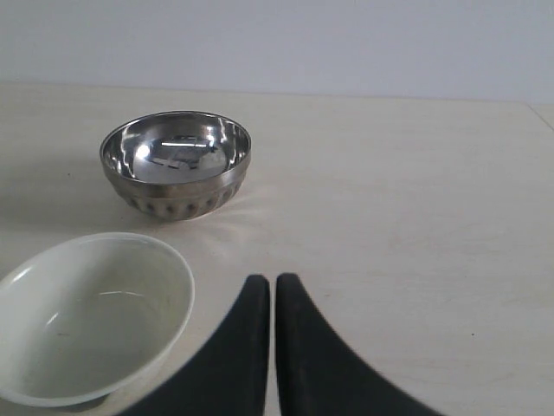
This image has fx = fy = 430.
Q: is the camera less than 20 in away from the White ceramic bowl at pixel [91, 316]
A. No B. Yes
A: B
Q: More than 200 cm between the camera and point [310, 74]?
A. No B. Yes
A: A
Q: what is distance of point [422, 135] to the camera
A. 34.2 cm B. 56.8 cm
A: B
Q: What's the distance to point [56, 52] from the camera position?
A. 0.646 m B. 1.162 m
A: A
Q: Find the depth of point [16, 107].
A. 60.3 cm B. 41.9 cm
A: A
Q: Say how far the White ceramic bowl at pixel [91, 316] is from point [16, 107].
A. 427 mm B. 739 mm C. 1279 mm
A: A
